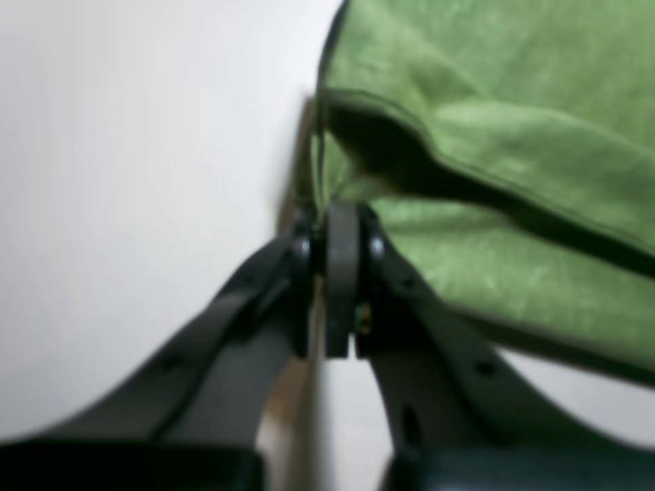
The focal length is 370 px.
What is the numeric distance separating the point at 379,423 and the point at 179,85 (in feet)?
0.461

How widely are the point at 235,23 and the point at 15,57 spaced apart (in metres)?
0.077

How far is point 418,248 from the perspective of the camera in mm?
136

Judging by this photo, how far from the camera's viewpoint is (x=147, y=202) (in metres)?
0.130

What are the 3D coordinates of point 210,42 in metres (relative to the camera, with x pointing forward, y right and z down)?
(0.134, -0.042, -0.073)

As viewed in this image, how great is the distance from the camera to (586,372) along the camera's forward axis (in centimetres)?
15.7

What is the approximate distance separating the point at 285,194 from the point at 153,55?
0.068 meters

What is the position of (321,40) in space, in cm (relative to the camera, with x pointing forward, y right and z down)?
(13.8, -0.2, -7.6)

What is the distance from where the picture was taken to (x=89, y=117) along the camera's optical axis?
0.129m

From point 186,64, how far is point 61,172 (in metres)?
0.058

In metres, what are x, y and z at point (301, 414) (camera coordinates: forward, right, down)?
(0.131, -0.009, 0.060)

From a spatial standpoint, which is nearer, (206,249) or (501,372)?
(501,372)

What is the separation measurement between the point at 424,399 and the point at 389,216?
2.86 inches

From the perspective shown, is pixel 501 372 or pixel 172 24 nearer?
pixel 501 372

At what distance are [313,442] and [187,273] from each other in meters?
0.075

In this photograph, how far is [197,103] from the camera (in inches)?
5.22

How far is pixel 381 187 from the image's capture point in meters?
0.137

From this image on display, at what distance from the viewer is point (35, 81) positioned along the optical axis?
12.8 centimetres

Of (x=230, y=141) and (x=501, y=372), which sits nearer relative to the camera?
(x=501, y=372)

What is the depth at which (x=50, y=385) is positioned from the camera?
0.125 metres

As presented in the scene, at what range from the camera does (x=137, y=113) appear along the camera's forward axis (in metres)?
0.131
